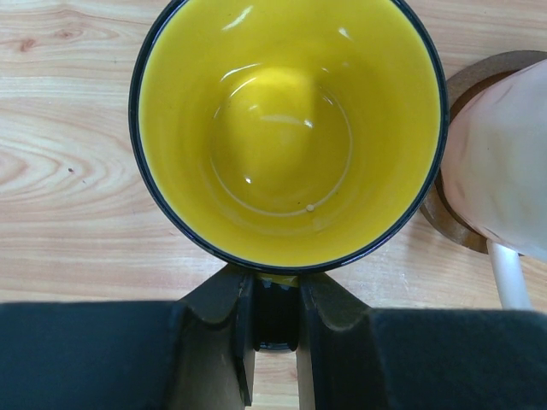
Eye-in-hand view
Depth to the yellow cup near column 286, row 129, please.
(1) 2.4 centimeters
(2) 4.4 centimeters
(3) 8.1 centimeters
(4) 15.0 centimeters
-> 4
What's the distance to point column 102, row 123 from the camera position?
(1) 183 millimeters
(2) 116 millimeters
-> 1
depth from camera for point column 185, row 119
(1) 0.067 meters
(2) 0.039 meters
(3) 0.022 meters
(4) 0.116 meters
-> 4
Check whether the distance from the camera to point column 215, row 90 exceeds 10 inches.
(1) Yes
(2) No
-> 2
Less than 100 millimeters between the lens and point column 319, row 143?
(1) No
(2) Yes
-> 1
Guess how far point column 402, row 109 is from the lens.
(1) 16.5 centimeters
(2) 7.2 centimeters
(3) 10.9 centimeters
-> 3
